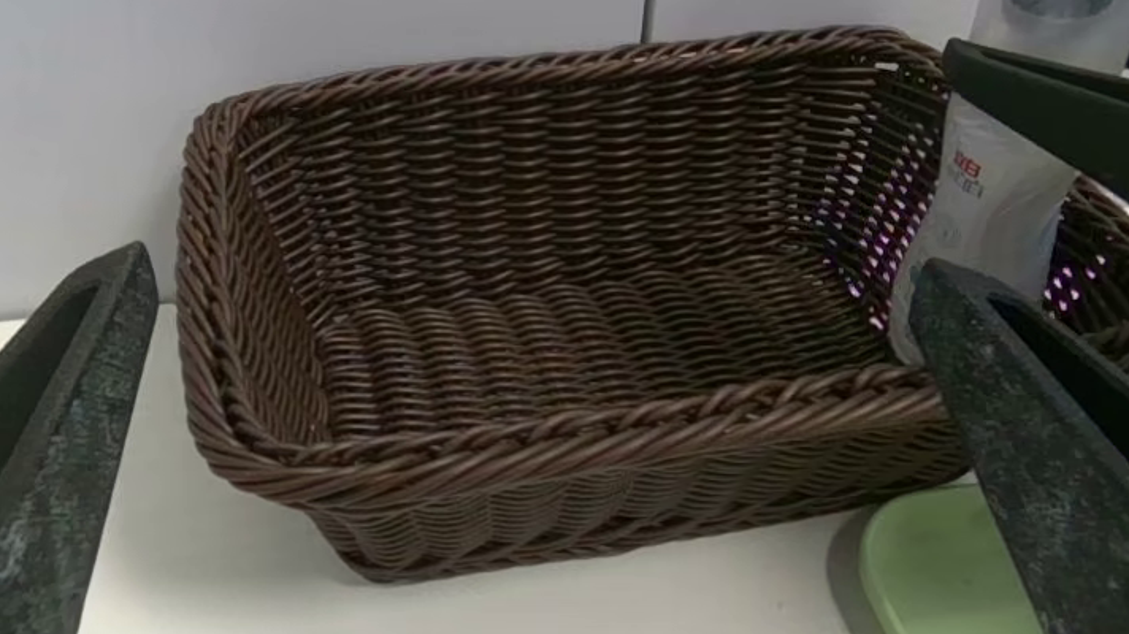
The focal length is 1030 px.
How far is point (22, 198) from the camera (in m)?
0.422
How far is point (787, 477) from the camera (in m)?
0.324
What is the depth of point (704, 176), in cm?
43.5
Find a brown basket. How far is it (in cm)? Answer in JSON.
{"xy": [551, 479], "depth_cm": 26.7}
